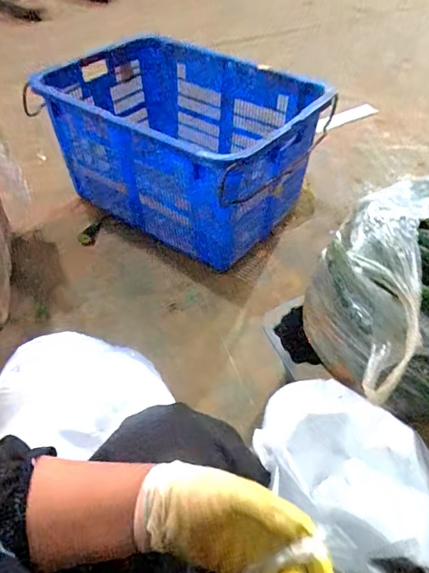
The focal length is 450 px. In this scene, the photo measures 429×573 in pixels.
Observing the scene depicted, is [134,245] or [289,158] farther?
[134,245]

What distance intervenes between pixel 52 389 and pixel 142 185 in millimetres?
572

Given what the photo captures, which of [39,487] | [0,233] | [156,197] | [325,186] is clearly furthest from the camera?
[325,186]

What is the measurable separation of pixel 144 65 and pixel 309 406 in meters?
1.013

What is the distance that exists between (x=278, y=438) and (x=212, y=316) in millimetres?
464

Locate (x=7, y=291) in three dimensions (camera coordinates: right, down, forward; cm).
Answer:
(-46.1, 1.0, 99.6)

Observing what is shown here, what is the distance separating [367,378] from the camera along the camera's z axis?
565mm

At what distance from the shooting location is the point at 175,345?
40.85 inches

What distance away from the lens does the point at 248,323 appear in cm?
107.0

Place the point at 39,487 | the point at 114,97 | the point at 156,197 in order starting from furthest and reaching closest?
the point at 114,97, the point at 156,197, the point at 39,487

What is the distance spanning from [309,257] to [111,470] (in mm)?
937

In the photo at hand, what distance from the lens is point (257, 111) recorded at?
1.259 metres

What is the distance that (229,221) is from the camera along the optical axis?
1.110 metres

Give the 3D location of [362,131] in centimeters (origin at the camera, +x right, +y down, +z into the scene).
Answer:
(62.3, -65.5, 188.3)

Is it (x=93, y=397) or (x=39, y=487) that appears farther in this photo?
(x=93, y=397)

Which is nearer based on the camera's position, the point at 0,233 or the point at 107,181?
the point at 0,233

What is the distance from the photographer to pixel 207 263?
3.945 feet

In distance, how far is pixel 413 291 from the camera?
0.574m

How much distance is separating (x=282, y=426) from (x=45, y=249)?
0.782 m

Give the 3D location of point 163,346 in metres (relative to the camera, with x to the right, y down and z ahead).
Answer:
(-0.118, 0.139, 1.030)

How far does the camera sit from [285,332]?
0.845 metres

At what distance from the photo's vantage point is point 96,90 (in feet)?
4.387

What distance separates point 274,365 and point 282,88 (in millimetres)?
739
